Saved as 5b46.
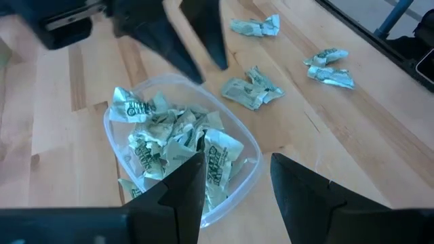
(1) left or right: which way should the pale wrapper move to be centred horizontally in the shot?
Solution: left
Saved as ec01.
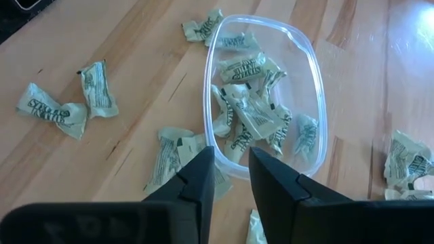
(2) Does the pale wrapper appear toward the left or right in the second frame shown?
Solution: left
